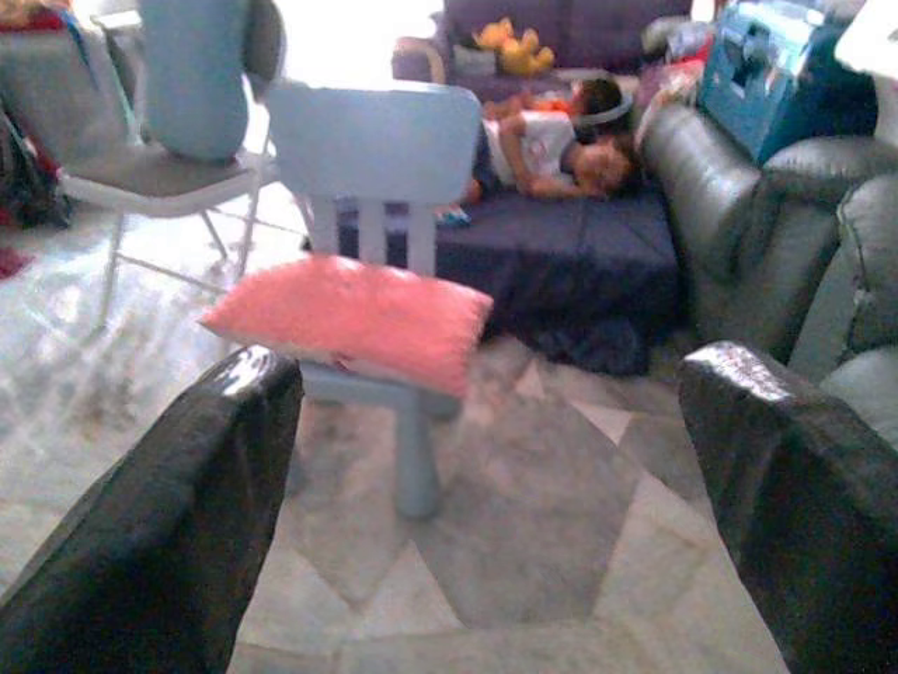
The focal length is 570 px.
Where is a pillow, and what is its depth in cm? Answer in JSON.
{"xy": [341, 312], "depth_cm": 87.0}
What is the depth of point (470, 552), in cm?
93.2
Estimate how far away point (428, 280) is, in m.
0.959
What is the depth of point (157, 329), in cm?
138.9
